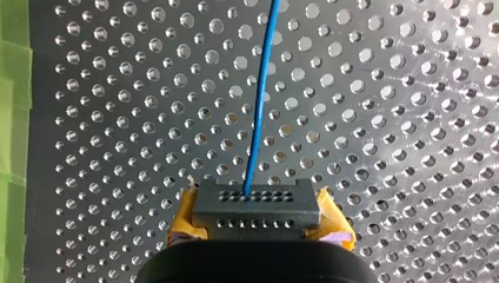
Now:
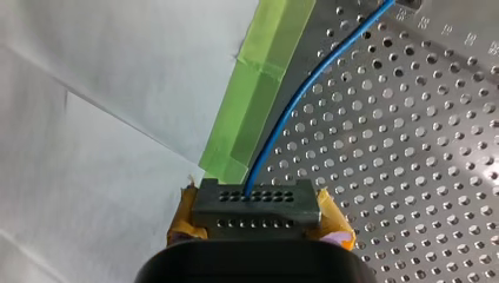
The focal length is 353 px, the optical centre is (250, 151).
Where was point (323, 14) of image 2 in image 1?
out of view
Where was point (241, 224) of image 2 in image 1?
moved
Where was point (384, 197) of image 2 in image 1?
[213, 38]
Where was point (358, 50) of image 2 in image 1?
out of view
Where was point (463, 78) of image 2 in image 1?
out of view
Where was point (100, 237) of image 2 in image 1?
out of view
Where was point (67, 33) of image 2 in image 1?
out of view
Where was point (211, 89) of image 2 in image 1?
out of view
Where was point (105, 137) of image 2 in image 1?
out of view
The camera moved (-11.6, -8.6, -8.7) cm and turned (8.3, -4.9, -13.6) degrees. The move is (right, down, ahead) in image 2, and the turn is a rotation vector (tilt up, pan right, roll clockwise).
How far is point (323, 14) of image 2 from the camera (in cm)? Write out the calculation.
Match in image 1: out of view, so can't triangulate
Estimated depth: about 32.7 cm
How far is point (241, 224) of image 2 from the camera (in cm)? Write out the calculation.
Match in image 1: it moved, so can't triangulate
Estimated depth: about 11.8 cm
